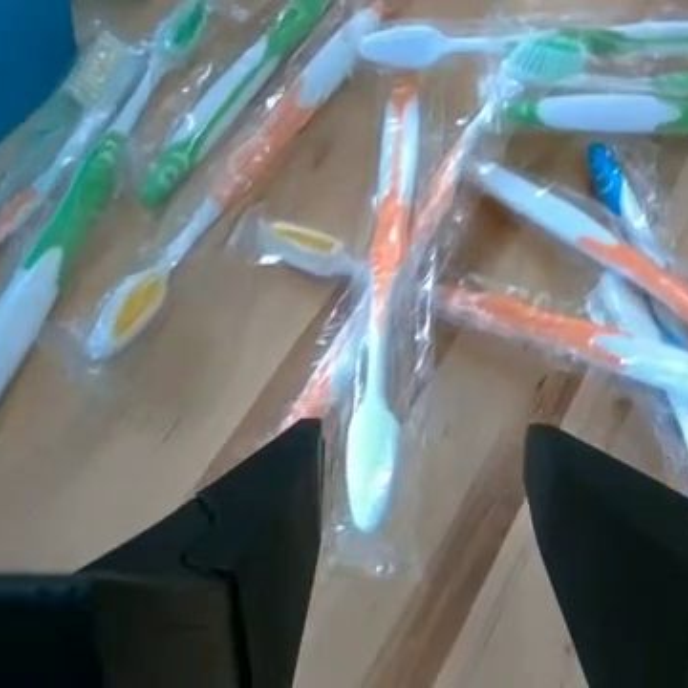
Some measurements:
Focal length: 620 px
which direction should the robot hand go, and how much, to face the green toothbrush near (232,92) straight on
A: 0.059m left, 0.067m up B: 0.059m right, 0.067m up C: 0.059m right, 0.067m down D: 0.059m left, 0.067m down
A
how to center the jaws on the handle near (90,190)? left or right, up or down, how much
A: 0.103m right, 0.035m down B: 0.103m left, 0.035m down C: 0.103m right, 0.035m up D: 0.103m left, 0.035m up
D
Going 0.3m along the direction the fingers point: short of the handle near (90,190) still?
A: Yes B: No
B
